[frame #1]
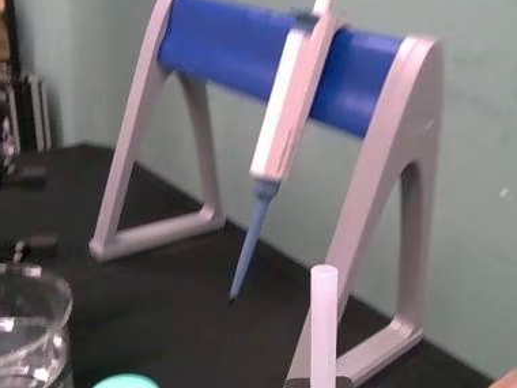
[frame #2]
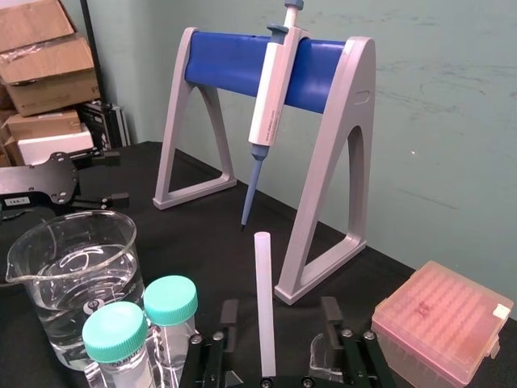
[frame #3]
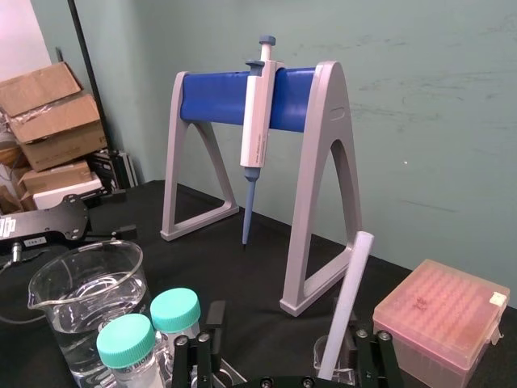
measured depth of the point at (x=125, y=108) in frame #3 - 1549 mm
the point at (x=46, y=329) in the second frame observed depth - 260 mm
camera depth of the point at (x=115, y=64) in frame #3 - 1465 mm
